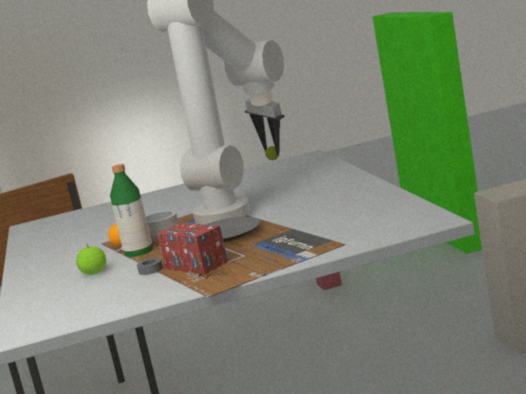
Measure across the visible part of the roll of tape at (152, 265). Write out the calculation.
True size ≈ 5.1 cm
Opposite edges: (138, 269), (161, 263)
Size in the image = sqrt((161 - 138)^2 + (269 - 263)^2) = 24 px
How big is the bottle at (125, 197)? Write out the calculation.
True size ≈ 21.6 cm
Opposite edges: (117, 165), (140, 255)
Size in the image = sqrt((140 - 117)^2 + (255 - 165)^2) = 93 px
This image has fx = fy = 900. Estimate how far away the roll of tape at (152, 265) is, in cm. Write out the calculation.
Distance from the camera = focal length * true size / size in the image = 900 * 5.1 / 24 = 191.2 cm
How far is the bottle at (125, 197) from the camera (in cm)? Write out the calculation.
Distance from the camera = focal length * true size / size in the image = 900 * 21.6 / 93 = 209.0 cm
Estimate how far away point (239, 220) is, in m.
2.16
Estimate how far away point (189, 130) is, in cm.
219.2
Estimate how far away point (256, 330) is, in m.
3.74
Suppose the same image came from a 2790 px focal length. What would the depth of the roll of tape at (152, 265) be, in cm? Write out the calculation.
Distance from the camera = focal length * true size / size in the image = 2790 * 5.1 / 24 = 592.9 cm
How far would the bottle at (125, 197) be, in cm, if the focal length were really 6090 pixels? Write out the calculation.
Distance from the camera = focal length * true size / size in the image = 6090 * 21.6 / 93 = 1414.5 cm
